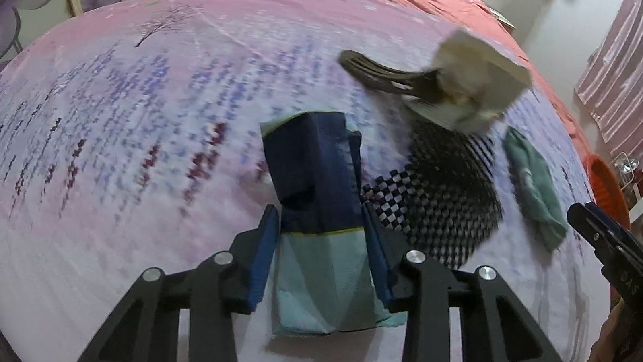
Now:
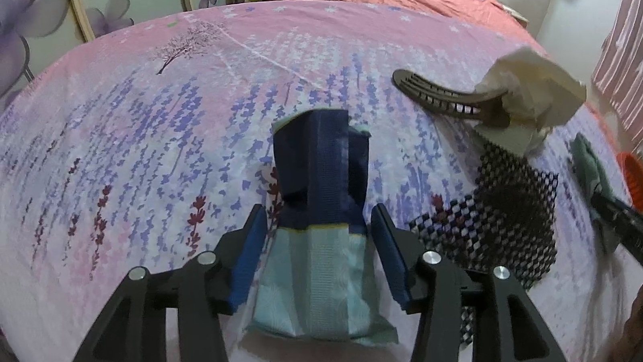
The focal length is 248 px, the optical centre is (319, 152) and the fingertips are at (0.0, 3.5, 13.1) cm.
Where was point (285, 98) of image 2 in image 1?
[238, 69]
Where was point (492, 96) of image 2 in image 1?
[423, 74]
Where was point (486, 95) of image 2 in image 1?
[421, 73]
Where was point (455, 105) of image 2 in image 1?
[393, 82]
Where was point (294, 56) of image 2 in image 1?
[255, 35]
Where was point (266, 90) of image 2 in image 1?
[223, 62]
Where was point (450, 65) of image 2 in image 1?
[403, 50]
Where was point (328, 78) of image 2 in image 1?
[280, 54]
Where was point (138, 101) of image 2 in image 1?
[116, 69]
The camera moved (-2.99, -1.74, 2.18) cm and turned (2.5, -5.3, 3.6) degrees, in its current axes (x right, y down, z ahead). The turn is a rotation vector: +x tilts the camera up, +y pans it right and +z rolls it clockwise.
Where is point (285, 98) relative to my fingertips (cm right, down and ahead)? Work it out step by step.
In image 1: (238, 69)
Lens distortion: too large to triangulate
Depth ≈ 18.8 cm
Right of the camera ≈ -2.7 cm
Down from the camera ≈ -4.2 cm
From the fingertips = (right, down, depth) - fingertips = (-2.7, -4.2, 18.8) - (0.0, 3.5, 13.1) = (-2.7, -7.7, 5.7) cm
Is that point where the fingertips would close? no
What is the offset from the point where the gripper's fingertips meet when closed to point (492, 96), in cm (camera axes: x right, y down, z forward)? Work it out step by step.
In image 1: (423, 74)
Lens distortion: too large to triangulate
Depth ≈ 13.6 cm
Right of the camera ≈ 11.8 cm
Down from the camera ≈ -3.8 cm
From the fingertips = (right, down, depth) - fingertips = (11.8, -3.8, 13.6) - (0.0, 3.5, 13.1) = (11.8, -7.3, 0.5) cm
Is that point where the fingertips would close? no
